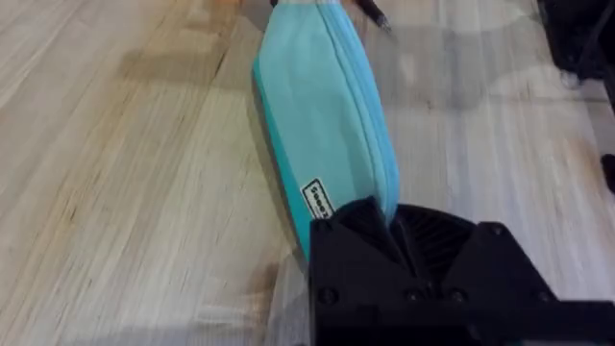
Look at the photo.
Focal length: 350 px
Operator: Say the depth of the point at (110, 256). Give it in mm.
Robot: 237 mm
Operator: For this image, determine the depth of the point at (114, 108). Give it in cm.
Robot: 28.4 cm
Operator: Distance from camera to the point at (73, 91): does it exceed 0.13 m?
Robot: yes
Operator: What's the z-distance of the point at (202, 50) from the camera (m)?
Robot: 0.328 m
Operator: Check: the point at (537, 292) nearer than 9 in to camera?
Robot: yes
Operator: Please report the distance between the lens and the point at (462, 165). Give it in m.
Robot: 0.330 m
